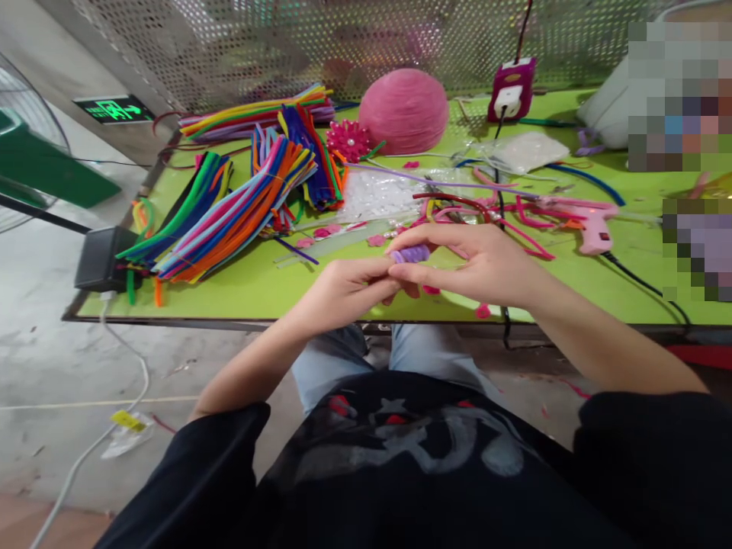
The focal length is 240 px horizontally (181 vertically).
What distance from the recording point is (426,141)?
42.6 cm

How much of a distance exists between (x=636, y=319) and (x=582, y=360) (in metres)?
0.14

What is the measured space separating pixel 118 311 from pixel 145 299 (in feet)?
0.15

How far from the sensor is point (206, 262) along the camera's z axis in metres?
0.33

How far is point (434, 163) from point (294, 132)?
262 mm

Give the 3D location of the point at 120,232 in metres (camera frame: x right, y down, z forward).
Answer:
(-0.379, -0.085, 0.363)

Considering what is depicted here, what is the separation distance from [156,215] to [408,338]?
1.995 feet

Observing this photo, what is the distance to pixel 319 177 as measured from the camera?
0.38 metres

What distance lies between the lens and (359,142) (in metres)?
0.43

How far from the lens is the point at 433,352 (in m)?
0.53

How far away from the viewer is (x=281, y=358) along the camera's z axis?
0.23 metres

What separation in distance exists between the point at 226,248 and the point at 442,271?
293 mm

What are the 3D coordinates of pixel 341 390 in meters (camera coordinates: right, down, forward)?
(-0.035, 0.226, 0.346)

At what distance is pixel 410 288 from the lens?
21.3cm

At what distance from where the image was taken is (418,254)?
190 mm

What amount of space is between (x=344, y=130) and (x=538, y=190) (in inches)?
13.68

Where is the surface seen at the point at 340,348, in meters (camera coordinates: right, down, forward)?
(-0.063, 0.245, 0.592)

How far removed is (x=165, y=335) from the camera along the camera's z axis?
1191 mm
